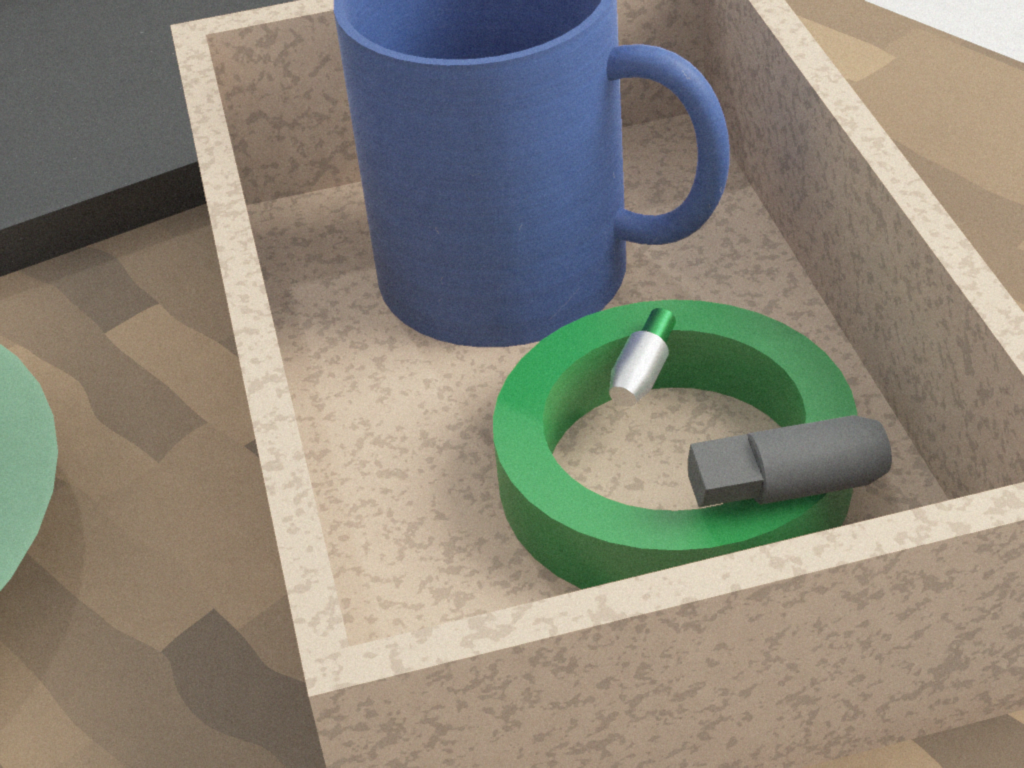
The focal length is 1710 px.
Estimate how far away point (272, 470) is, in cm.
42.3
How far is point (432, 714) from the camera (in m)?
0.385
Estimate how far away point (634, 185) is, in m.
0.623
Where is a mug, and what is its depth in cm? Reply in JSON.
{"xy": [507, 159], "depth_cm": 51.3}
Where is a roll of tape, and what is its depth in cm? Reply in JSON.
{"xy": [695, 359], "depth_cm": 53.2}
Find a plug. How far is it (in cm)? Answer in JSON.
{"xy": [789, 461], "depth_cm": 45.6}
